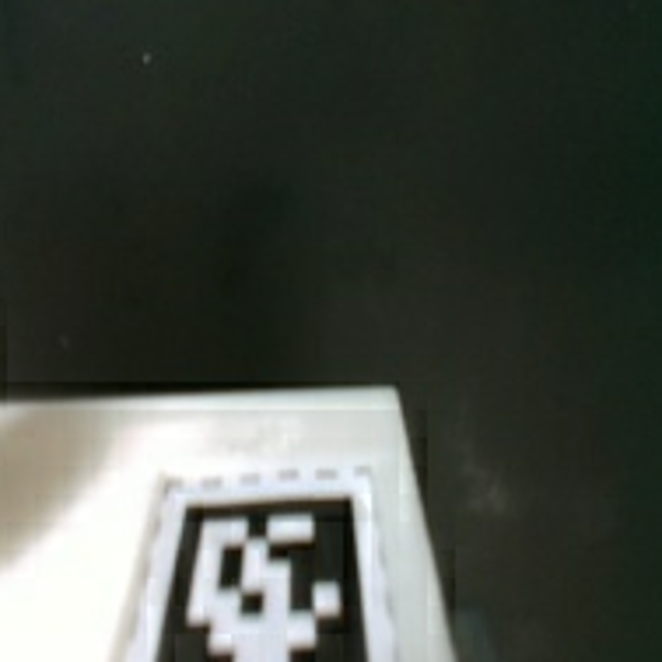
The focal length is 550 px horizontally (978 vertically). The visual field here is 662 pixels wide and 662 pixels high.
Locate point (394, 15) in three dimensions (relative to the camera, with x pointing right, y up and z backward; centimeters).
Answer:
(1.4, 3.8, -12.1)

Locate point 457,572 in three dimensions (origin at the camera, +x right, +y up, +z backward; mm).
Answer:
(34, -37, -150)

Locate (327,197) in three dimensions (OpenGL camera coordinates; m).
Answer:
(-0.001, 0.017, -0.127)

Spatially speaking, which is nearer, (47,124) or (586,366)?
(47,124)

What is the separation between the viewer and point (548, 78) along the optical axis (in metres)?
0.126

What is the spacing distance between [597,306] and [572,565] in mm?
42

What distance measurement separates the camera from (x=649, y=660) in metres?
0.162

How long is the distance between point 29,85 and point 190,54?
0.034m

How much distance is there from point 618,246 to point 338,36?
2.89 inches

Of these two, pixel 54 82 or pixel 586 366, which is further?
pixel 586 366

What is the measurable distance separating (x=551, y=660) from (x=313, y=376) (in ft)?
0.278

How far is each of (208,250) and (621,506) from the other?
0.115 metres

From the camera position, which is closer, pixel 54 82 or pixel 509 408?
pixel 54 82

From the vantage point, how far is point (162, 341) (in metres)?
0.131

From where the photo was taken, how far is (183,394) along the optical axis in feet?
0.441

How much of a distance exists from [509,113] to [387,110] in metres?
0.028

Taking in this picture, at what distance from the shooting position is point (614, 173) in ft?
0.431

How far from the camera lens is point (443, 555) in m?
0.149

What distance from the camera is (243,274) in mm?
130

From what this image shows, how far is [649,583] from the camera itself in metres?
0.156

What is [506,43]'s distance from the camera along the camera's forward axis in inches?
4.87
